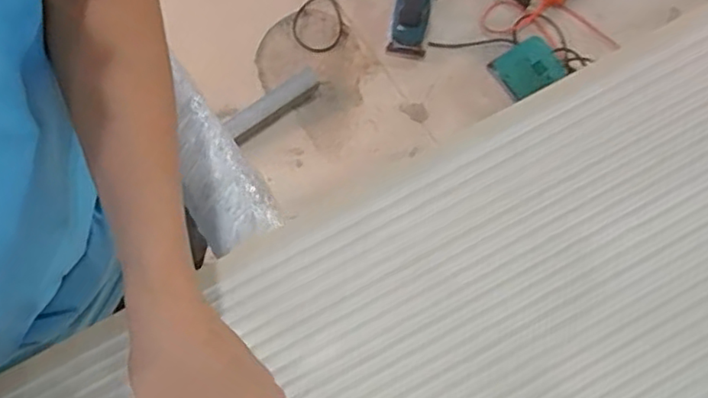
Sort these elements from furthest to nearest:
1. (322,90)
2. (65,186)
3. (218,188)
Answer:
(322,90) > (218,188) > (65,186)

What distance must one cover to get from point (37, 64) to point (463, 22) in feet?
4.514

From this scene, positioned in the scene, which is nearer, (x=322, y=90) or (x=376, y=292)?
(x=376, y=292)

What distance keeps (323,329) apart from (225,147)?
0.179m

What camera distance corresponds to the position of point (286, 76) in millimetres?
1490

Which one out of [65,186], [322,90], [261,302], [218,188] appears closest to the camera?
[65,186]

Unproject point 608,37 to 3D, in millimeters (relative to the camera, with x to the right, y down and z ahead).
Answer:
(608, -392, 1599)

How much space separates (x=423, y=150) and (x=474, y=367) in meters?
1.068

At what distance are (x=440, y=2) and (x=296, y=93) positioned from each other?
43.5cm

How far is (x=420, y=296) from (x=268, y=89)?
1.097 metres

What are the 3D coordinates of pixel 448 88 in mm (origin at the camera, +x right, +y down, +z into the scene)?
(225, -273, 1561)

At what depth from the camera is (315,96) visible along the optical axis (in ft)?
4.852

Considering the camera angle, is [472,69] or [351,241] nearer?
[351,241]

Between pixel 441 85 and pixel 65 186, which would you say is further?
pixel 441 85

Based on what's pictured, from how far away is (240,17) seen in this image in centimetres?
149.8

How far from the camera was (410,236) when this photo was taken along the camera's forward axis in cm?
46.4

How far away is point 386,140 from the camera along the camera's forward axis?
1.490 meters

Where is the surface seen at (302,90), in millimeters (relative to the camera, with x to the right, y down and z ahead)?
(-130, -263, 1484)

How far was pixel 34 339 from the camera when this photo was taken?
0.469m

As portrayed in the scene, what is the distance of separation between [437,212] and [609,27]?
133.7cm

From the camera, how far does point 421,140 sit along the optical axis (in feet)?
4.926

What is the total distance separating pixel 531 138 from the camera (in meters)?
0.504

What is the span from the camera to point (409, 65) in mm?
1549
